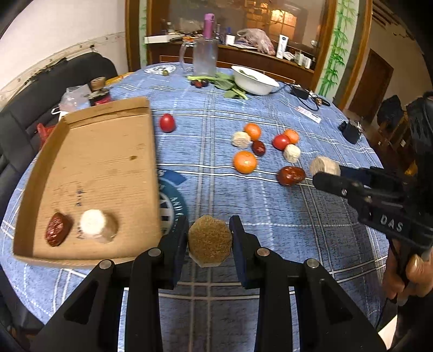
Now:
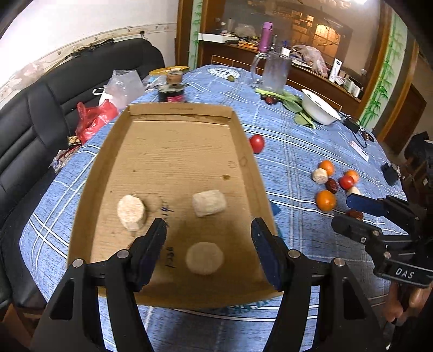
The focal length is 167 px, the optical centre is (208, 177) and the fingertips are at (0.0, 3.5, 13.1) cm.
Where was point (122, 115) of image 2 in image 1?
[58, 125]
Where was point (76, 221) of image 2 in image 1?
[21, 213]
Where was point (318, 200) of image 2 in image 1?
[235, 163]
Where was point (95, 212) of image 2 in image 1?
[36, 205]
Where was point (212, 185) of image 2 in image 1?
[119, 166]
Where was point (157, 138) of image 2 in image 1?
[84, 138]
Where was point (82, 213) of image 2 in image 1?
[25, 207]
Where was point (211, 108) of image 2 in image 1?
[125, 103]
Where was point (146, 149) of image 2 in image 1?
[74, 149]
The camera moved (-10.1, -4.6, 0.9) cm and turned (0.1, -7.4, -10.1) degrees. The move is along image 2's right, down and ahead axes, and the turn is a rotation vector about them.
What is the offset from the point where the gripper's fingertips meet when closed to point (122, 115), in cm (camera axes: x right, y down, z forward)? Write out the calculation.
Match in image 1: (58, 125)
Lens distortion: too large to triangulate
Depth by eye ~ 24.9 cm
Right of the camera ~ -15.1 cm
Down from the camera ~ -10.8 cm
From the fingertips = (right, down, depth) - fingertips = (-15.1, -10.8, 24.9) - (0.0, 3.5, 13.1) = (-15.1, -14.3, 11.8) cm
Between the fingers? no
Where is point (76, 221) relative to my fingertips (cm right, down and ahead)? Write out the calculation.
Match in image 1: (21, 213)
Lens distortion: too large to triangulate
Depth by eye ~ 13.0 cm
Right of the camera ~ -13.8 cm
Down from the camera ~ 4.6 cm
From the fingertips = (right, down, depth) - fingertips = (-13.8, 4.6, 13.0) - (0.0, 3.5, 13.1) = (-13.8, 1.1, -0.1) cm
Between the fingers? no
